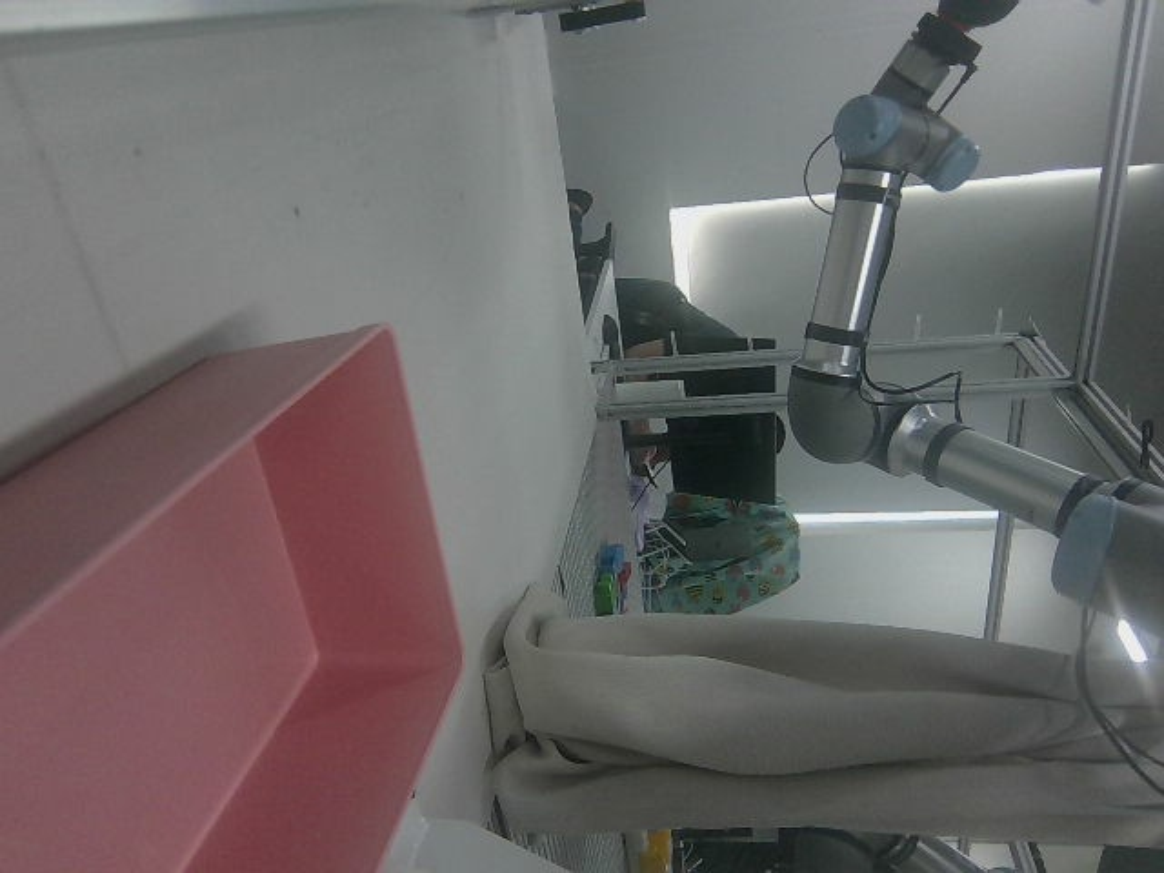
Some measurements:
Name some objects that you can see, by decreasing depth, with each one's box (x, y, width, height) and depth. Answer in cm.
beige cloth: [487, 589, 677, 257], 86.7 cm
pink plastic box: [0, 327, 460, 546], 47.0 cm

